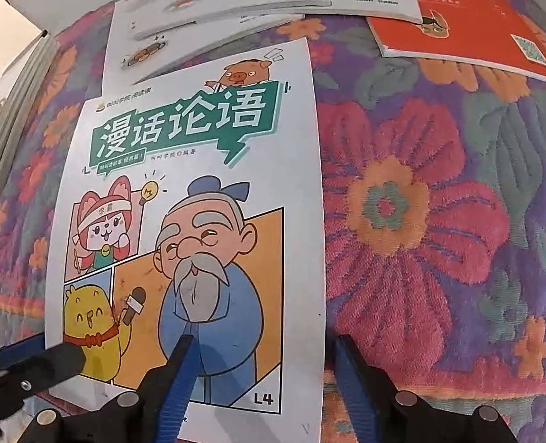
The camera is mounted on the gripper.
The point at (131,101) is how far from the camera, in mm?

192mm

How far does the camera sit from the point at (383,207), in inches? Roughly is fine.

5in

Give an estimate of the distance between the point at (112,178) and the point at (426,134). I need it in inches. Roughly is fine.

8in

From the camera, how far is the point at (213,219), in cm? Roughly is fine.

15cm

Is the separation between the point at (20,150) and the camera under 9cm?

no

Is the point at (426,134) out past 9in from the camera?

no

